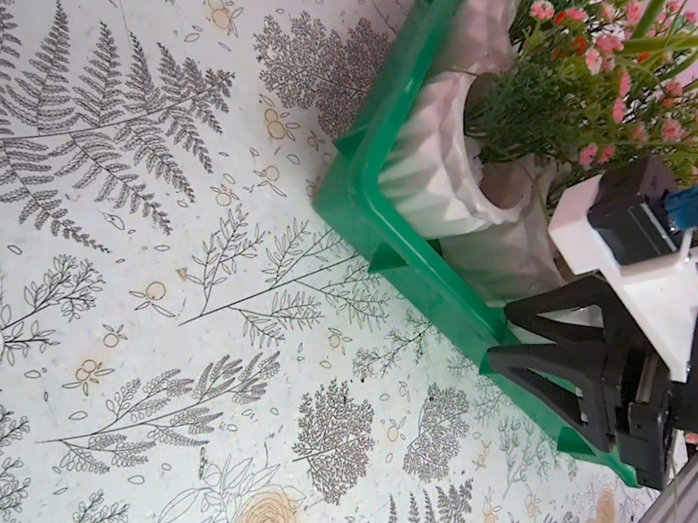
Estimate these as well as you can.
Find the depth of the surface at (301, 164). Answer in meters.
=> The depth is 0.315 meters.
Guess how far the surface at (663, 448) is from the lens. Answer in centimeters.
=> Roughly 24.7 centimeters.
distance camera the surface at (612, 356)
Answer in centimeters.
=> It's roughly 26.3 centimeters from the lens.
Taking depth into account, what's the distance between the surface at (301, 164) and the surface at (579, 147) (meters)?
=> It comes to 0.152 meters.
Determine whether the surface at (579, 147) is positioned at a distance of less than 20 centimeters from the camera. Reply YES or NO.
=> NO
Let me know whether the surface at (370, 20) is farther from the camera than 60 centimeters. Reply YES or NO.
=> NO
